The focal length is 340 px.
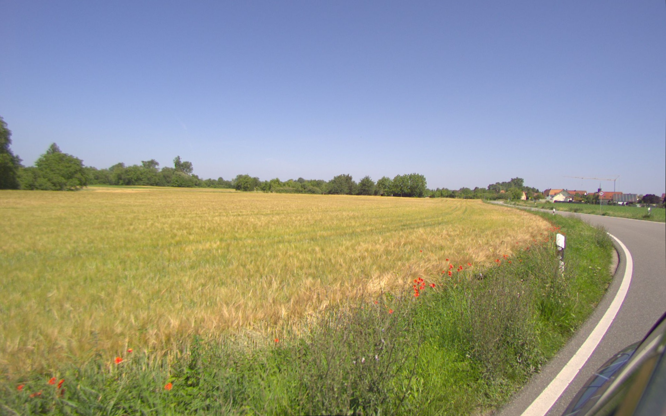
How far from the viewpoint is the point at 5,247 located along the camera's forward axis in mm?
9388

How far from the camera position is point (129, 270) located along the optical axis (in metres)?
7.48

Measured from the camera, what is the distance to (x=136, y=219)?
17749 mm

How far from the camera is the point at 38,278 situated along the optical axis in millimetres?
6531

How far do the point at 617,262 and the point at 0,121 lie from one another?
3616 inches

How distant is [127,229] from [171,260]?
19.9ft

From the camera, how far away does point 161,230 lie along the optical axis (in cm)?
1314

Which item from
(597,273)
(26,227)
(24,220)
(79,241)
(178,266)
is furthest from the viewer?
(24,220)

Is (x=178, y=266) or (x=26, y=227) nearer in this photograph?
(x=178, y=266)

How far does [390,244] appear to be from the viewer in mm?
10924

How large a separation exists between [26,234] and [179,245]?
575 centimetres

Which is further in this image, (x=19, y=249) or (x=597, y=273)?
(x=19, y=249)

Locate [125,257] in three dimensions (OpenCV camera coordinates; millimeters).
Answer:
(-5205, 1320, 8827)

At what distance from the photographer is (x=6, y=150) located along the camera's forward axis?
73.5m

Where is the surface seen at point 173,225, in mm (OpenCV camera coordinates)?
(-6515, 881, 14520)

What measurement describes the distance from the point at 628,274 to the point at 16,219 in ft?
77.8

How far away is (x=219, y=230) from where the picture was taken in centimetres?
1389

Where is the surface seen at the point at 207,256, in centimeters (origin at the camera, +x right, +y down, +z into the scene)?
(-314, 130, 897)

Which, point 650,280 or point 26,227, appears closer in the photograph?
point 650,280

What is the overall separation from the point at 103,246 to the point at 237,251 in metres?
4.51

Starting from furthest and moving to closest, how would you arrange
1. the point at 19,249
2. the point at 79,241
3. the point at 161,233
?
the point at 161,233 → the point at 79,241 → the point at 19,249

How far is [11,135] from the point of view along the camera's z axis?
68.5 metres

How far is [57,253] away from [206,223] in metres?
6.53
